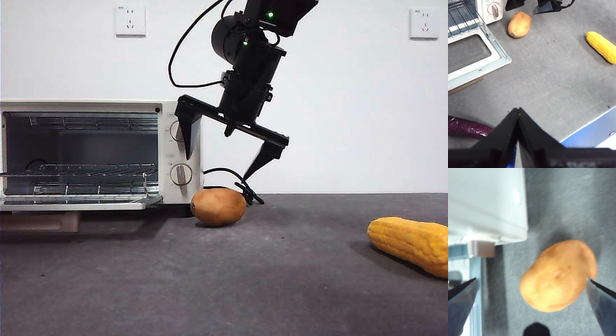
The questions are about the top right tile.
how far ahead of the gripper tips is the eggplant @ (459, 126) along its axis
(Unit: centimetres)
22.1 cm forward.

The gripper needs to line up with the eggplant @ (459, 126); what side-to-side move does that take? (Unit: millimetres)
Close to 125 mm left.

